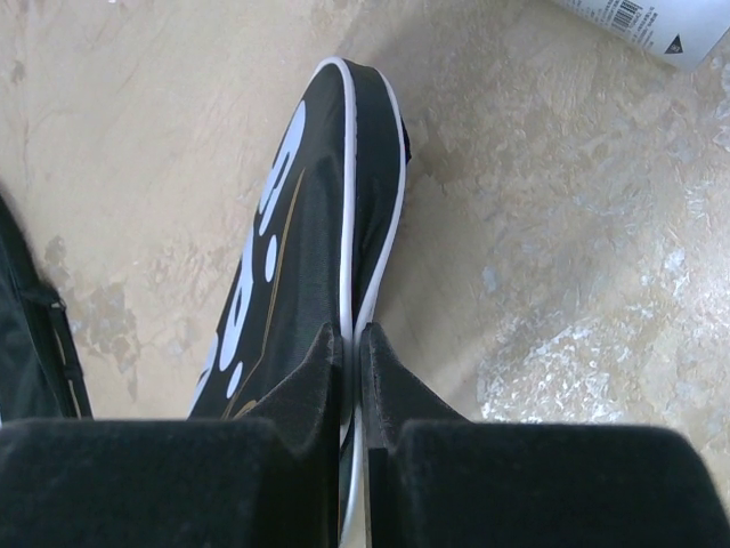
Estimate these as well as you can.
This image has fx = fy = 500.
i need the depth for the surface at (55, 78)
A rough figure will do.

42 centimeters.

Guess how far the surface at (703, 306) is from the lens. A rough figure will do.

26 centimeters.

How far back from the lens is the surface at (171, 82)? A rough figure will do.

37 centimeters.

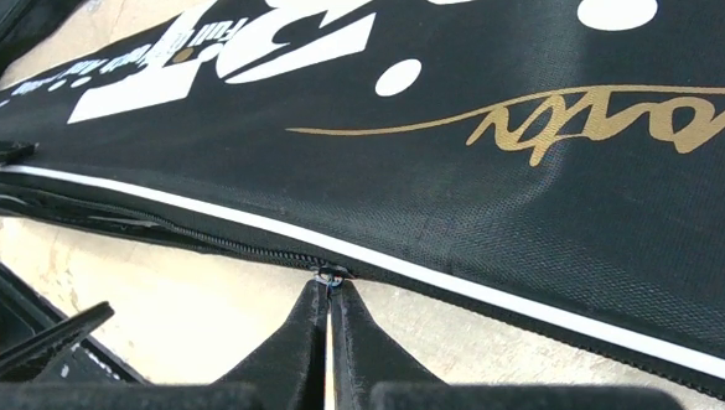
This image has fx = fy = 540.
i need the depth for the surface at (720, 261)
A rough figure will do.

11 centimeters.

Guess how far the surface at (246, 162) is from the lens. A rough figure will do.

17 centimeters.

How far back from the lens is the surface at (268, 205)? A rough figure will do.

15 centimeters.

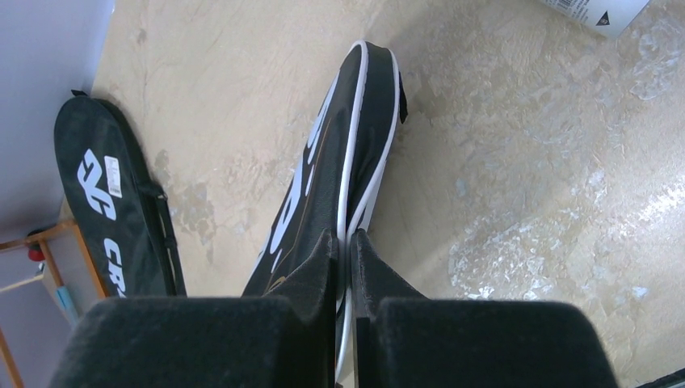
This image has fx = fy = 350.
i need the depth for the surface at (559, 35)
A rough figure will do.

25 centimeters.

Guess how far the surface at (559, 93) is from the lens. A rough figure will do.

25 centimeters.

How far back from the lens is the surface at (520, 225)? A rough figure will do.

29 centimeters.

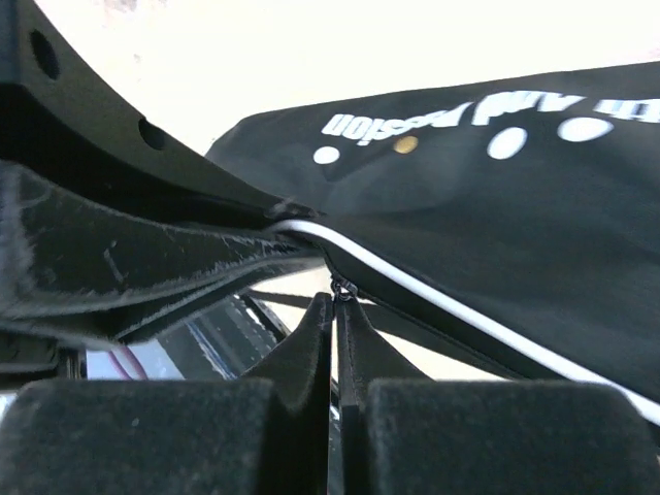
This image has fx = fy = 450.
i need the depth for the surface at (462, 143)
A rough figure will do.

15 centimeters.

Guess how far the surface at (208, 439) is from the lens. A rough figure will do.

3 centimeters.

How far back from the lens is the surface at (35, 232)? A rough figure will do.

7 centimeters.

